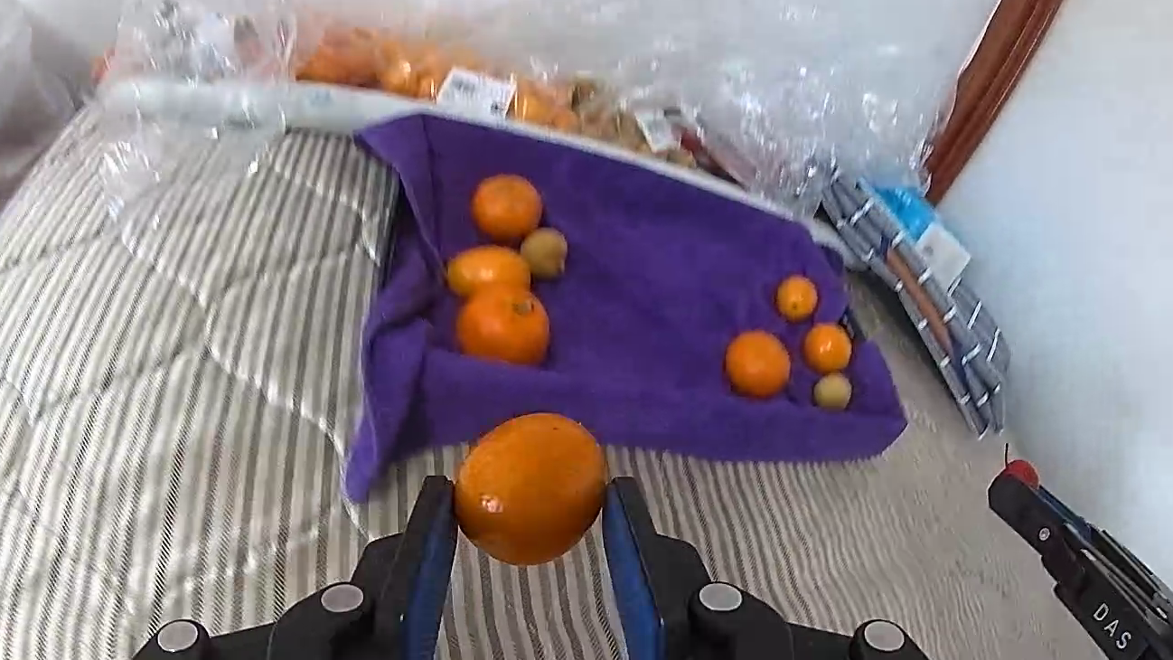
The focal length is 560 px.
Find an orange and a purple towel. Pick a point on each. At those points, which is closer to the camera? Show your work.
Orange: pixel (530, 484), depth: about 11.0 cm
Purple towel: pixel (675, 268), depth: about 36.2 cm
Comparison: 11.0 < 36.2
Closer: orange
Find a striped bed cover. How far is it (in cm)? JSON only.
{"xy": [118, 447], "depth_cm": 18.0}
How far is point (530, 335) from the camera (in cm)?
24.5
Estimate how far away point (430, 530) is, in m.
0.10
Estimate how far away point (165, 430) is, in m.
0.19
